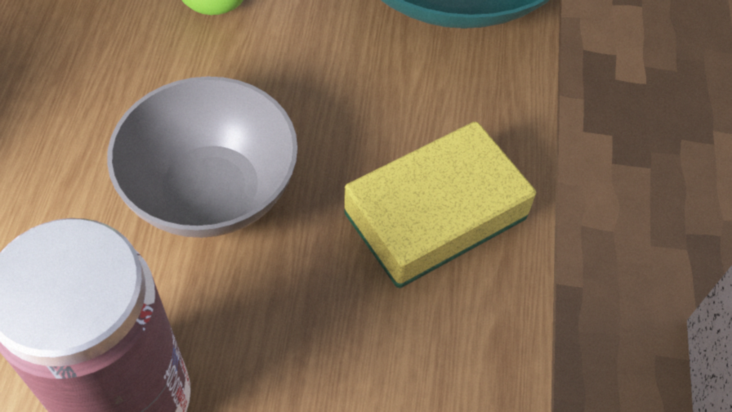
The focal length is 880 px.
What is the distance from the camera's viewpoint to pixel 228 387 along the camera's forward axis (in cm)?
53.5

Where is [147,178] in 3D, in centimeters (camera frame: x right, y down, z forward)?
(-14.8, -1.9, 59.8)

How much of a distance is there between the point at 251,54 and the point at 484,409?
321mm

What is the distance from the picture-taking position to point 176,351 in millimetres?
477

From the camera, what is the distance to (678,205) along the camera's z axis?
4.867ft

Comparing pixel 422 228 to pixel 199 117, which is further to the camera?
pixel 199 117

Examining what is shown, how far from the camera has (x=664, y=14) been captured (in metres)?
1.720

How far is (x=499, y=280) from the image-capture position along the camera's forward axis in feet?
1.903

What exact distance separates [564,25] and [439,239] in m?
1.242

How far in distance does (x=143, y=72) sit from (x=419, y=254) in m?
0.265

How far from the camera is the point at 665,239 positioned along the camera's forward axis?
56.96 inches

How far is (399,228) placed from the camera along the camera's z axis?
22.00 inches

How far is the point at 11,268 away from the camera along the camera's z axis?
40.2 centimetres

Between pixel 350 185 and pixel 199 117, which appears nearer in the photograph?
pixel 350 185

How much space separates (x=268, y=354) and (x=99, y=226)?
0.553 feet

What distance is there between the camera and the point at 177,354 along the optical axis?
1.587 feet

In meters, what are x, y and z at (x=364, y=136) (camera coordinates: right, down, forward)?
(-0.001, -0.051, 0.639)

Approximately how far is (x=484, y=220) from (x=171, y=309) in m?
0.207

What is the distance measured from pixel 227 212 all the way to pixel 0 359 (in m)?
0.167

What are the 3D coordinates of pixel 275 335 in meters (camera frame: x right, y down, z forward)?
(-0.057, 0.081, 0.554)
